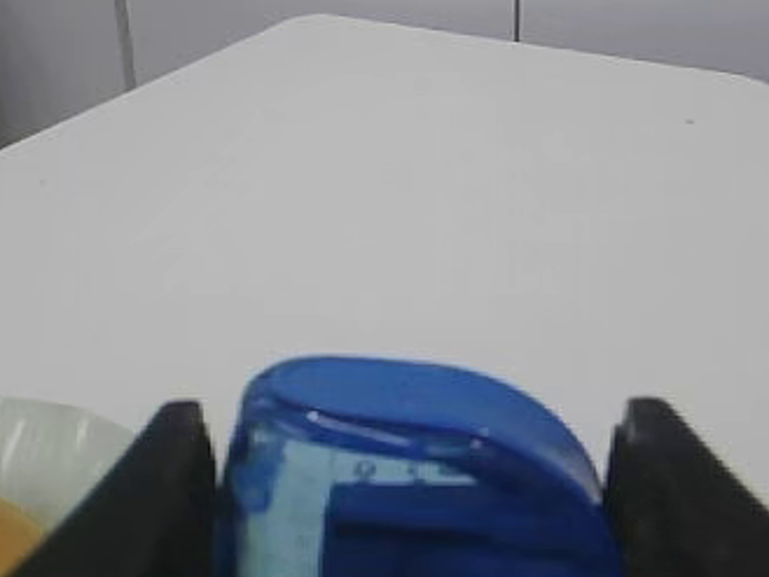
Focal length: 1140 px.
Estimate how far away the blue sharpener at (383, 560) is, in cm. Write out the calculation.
Actual size ~ 3.6 cm
Endpoints: (218, 560), (618, 560)
Size in the image = 618 - 218 = 400 px
Depth = focal length * actual size / size in the image = 1140 * 3.6 / 400 = 10.3 cm
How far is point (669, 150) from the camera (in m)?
0.726
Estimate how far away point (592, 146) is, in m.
0.741
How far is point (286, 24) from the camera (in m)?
1.023
